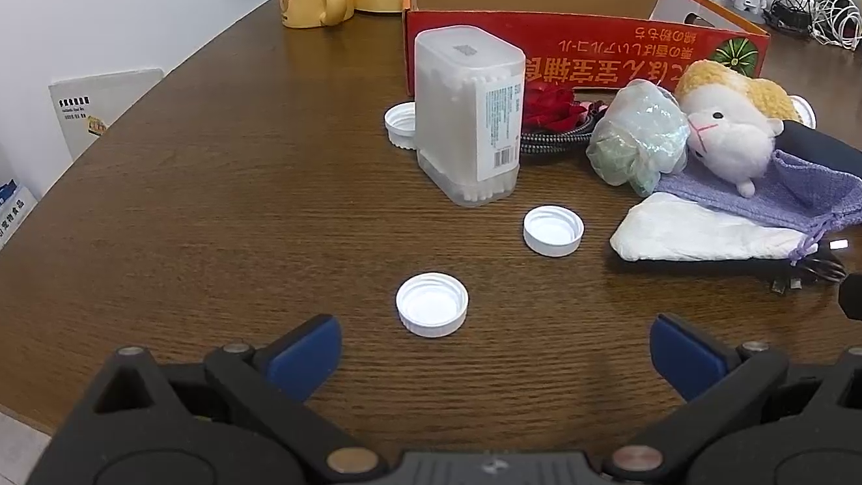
Operator: Not the length, the width: how wide is the white cap seen at [433, 299]? (Unit: inches) No need to be exact.
Robot: I'd say 1 inch.
Operator: Quick one: depth of the cloth seen at [812, 200]? (Unit: inches) No need to be exact.
Robot: Roughly 10 inches from the viewpoint.
